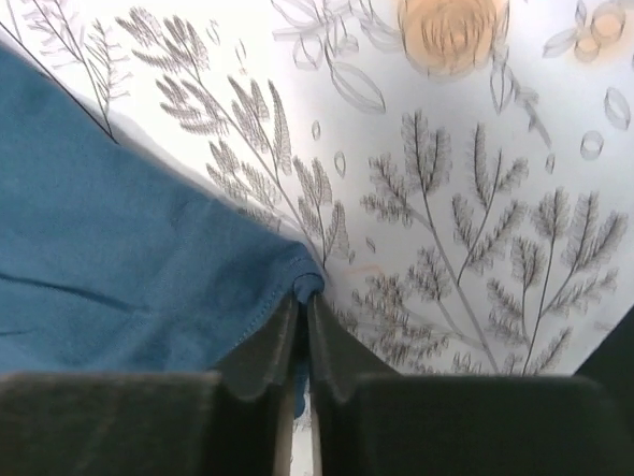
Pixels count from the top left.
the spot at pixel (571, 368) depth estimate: 146 millimeters
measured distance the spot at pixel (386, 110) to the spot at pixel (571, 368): 109 millimeters
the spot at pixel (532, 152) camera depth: 129 millimeters
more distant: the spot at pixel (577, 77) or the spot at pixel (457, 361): the spot at pixel (457, 361)
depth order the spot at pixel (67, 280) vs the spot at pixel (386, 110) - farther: the spot at pixel (67, 280)
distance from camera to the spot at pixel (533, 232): 136 millimeters
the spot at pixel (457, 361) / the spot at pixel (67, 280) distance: 151 millimeters
